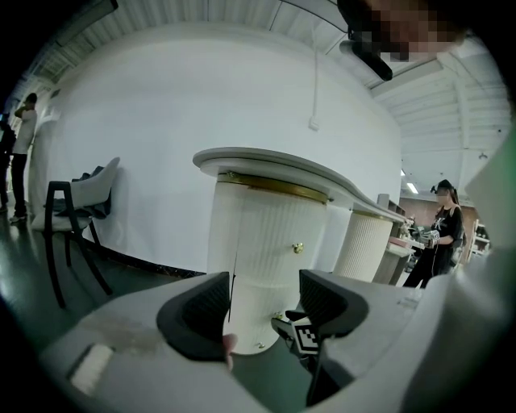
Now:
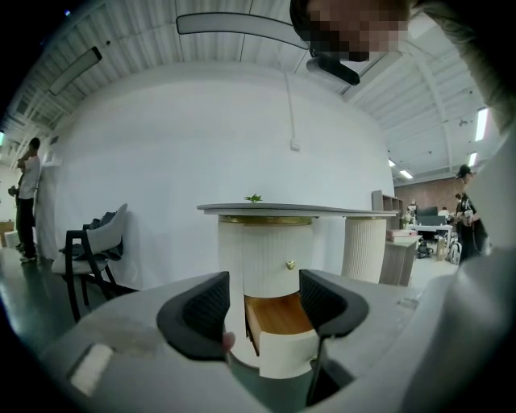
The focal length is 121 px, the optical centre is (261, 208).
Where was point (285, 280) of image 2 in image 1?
[289, 265]
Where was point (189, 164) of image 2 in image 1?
[194, 123]
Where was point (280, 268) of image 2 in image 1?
[284, 249]
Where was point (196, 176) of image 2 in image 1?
[200, 137]
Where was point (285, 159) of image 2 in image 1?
[300, 137]
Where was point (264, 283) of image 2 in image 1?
[261, 265]
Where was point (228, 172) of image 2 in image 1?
[236, 138]
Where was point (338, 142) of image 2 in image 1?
[357, 134]
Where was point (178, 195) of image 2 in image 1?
[177, 155]
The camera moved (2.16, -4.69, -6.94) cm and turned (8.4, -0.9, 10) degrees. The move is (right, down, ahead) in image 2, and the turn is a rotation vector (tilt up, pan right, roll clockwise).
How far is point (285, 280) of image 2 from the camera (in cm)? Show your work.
Same point in image 1: (289, 265)
Lens distortion: too large to triangulate
Estimated depth ≈ 31.8 cm
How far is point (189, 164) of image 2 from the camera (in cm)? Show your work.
Same point in image 1: (194, 123)
Lens distortion: too large to triangulate
Estimated depth ≈ 75.3 cm
